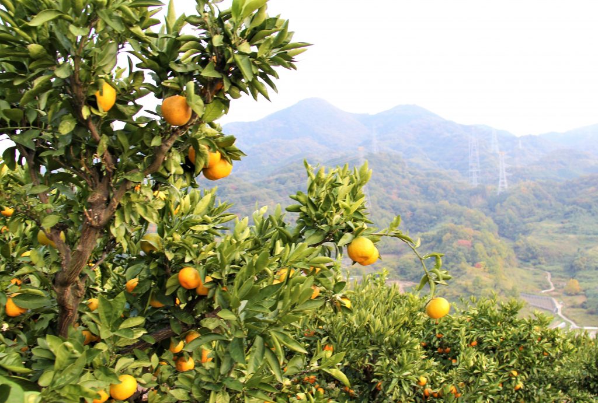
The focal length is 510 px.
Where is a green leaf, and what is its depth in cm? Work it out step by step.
Location: (48, 17)
Edges: (27, 23), (69, 16)
Size in pixels = √((69 − 27)² + (23 − 16)²) = 43 px
Actual size ≈ 9.0 cm
Depth = focal length × actual size / size in pixels = 510 × 9.0 / 43 = 106.7 cm
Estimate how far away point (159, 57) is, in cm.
108.2
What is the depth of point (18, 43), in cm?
107.7
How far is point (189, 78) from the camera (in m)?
1.082
